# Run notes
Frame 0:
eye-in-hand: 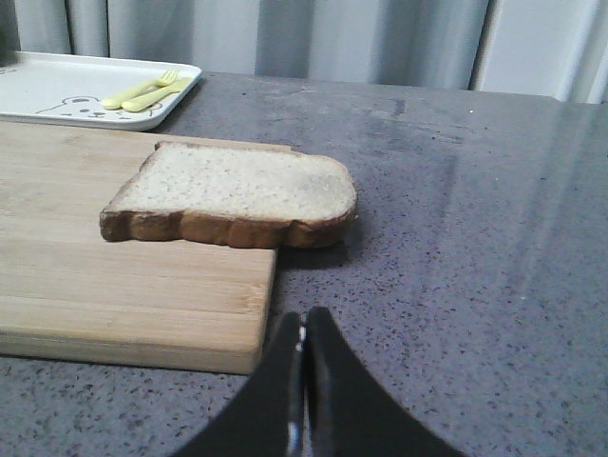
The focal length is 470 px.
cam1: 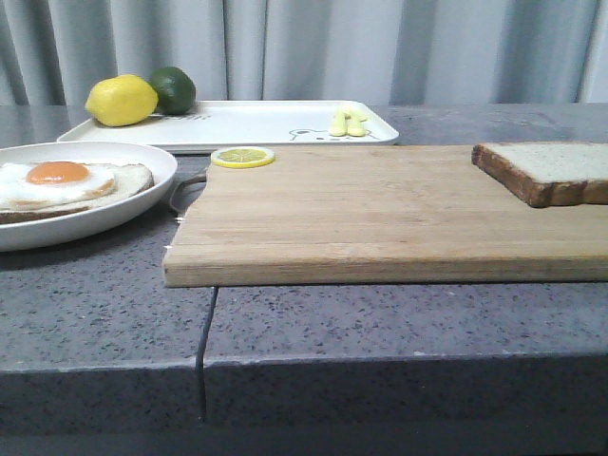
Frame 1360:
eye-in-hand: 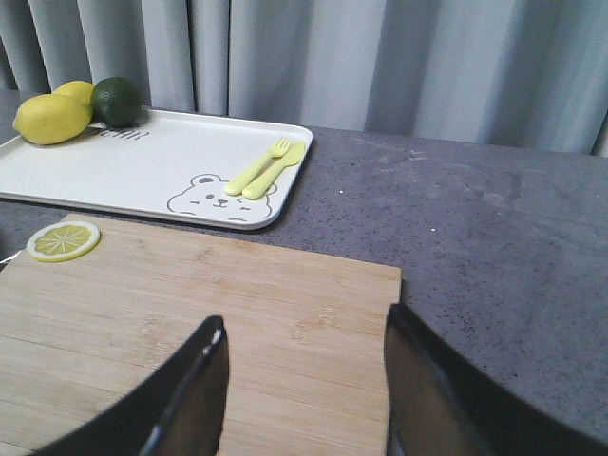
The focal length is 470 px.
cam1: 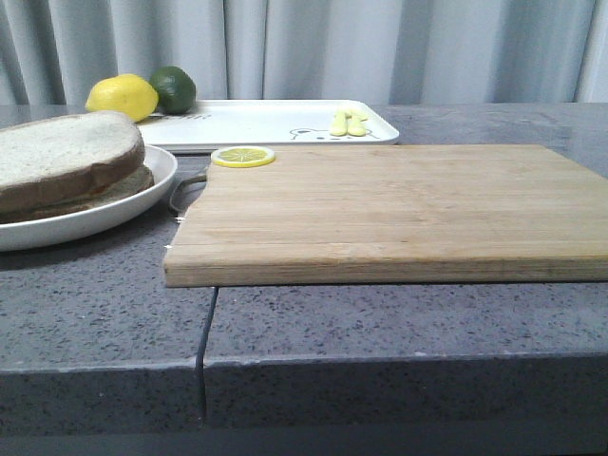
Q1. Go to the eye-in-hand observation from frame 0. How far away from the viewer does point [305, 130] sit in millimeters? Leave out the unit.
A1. 493

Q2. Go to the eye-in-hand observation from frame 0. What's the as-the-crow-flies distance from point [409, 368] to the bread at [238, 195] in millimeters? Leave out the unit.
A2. 133

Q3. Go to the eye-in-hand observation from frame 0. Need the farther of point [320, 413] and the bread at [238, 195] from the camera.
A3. bread at [238, 195]

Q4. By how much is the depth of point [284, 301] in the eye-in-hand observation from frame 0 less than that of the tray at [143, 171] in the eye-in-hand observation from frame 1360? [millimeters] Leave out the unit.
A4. 321

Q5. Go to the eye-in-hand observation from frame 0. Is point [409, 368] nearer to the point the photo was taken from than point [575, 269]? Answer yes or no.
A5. Yes.

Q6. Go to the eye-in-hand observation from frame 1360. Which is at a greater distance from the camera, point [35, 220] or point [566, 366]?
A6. point [35, 220]

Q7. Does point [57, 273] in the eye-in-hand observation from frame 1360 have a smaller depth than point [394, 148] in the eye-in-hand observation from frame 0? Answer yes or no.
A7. Yes.

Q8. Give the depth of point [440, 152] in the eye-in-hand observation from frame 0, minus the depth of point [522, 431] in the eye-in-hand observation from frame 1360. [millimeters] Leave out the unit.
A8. 397

